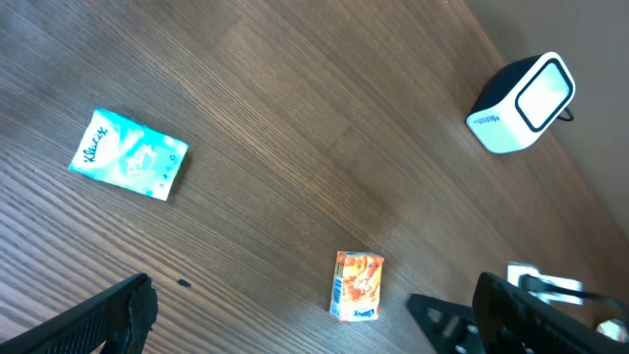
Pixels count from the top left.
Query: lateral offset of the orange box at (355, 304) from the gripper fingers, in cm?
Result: 4.5 cm to the right.
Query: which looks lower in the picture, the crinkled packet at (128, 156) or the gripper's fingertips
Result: The gripper's fingertips.
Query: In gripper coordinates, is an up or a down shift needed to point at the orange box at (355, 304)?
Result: Down.
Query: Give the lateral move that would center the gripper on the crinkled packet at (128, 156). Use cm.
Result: 14.8 cm to the left.
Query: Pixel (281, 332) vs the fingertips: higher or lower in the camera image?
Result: Lower.
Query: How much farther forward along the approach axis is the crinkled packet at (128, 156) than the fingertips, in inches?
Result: About 6.3 in.
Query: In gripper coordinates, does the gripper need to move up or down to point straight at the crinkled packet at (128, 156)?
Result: Down.
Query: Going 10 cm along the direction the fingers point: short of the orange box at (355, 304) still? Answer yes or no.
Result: Yes.
